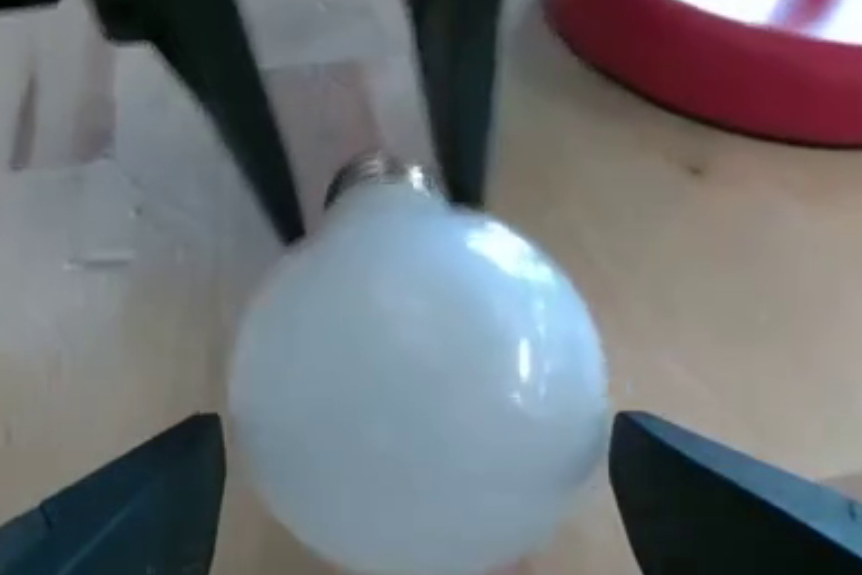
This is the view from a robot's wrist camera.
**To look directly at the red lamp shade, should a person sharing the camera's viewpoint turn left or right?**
Right

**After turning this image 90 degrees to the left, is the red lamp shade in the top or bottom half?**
Top

